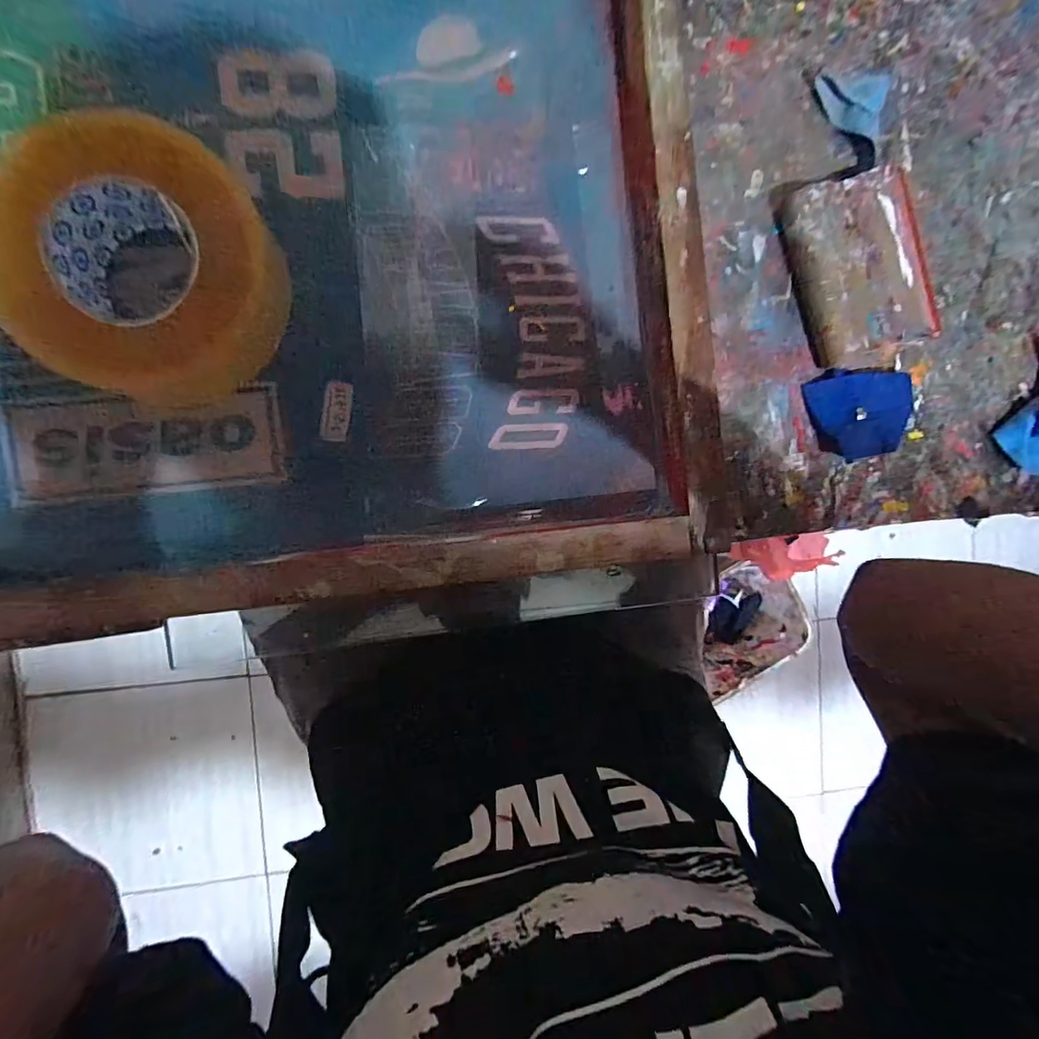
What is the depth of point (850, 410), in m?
0.388
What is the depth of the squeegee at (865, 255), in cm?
38.2
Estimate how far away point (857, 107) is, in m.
0.378
